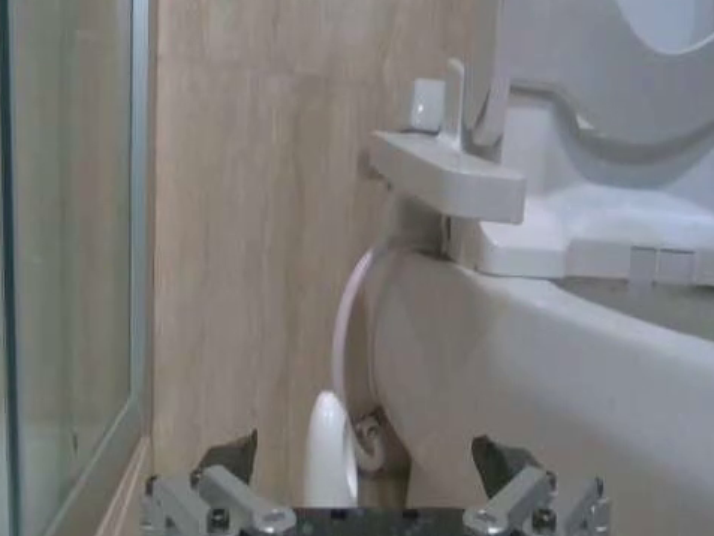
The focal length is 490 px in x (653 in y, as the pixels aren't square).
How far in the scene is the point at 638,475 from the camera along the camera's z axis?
0.986ft

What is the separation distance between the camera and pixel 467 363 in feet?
1.539

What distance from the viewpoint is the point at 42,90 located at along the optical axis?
18.17 inches

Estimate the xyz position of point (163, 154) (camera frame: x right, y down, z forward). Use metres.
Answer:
(-0.314, -0.136, 0.781)

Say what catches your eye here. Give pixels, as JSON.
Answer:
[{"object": "white handle", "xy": [330, 452]}]

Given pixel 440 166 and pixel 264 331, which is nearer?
pixel 440 166

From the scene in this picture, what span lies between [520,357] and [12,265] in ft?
1.436

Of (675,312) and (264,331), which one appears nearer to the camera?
(675,312)

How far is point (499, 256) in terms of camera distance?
483 mm

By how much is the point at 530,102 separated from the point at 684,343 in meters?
0.285

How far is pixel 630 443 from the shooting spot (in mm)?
307

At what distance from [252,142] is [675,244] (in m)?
0.605

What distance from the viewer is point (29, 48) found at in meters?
0.433

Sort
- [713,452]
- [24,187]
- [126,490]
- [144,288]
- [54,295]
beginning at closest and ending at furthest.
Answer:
[713,452] < [24,187] < [54,295] < [126,490] < [144,288]

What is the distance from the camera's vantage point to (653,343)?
12.16 inches

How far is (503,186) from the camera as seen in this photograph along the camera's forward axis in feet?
1.143

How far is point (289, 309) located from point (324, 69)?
12.18 inches

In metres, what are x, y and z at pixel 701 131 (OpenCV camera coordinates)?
(0.395, -0.117, 0.568)
